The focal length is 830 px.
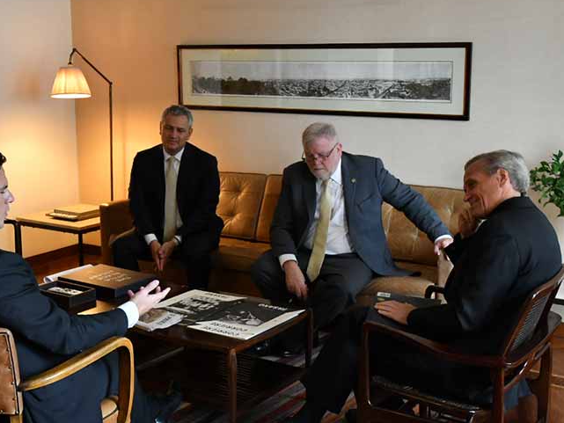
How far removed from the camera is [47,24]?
20.8 ft

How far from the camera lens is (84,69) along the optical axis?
6547mm

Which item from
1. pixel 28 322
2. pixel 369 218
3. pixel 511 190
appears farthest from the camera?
pixel 369 218

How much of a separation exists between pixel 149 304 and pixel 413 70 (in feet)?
9.19

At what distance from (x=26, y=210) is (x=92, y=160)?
0.68 m

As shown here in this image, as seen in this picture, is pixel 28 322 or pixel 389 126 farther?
pixel 389 126

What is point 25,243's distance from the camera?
252 inches

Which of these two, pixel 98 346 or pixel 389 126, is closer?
pixel 98 346

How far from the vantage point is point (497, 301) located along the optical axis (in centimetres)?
291

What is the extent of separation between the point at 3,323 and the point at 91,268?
1841mm

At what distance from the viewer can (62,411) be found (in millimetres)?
2591

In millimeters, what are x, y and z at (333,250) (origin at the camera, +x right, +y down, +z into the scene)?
(276, 212, 4558)

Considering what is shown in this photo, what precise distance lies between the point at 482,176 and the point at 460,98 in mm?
2043

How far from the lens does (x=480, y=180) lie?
3097 mm

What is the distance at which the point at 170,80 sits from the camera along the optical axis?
613 cm

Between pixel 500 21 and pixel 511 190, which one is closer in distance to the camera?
pixel 511 190

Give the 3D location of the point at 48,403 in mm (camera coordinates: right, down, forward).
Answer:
(-728, 599, 2550)

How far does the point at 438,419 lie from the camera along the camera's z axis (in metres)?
3.24

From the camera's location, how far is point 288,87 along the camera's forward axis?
221 inches

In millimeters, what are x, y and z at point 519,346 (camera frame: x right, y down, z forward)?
(832, 476, 2972)

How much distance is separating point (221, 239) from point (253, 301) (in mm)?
1670

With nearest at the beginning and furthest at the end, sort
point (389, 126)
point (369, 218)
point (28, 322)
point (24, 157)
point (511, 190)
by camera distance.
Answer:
point (28, 322) < point (511, 190) < point (369, 218) < point (389, 126) < point (24, 157)

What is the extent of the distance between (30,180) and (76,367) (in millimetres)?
4061
